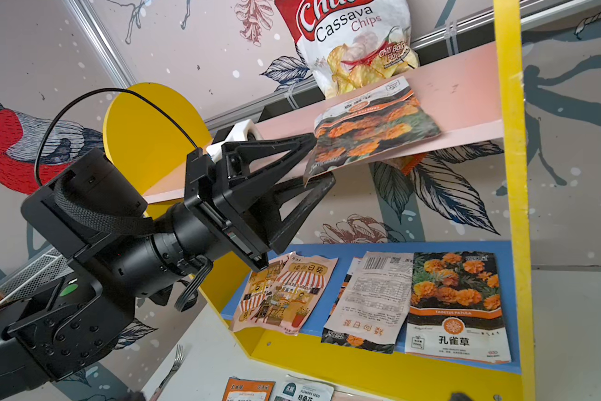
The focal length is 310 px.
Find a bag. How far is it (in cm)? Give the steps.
Pixel: (348, 15)
Opposite edges: (295, 41), (406, 1)
Apparent size = sqrt((406 - 295)**2 + (41 - 1)**2) = 118 px
Actual size ~ 16.4 cm
Distance = focal length * actual size / apparent size = 310 * 16.4 / 118 = 43.1 cm
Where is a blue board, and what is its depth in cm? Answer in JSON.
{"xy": [344, 252], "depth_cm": 60.2}
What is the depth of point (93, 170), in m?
0.234
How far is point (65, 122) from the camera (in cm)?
71.6
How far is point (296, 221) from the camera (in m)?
0.266
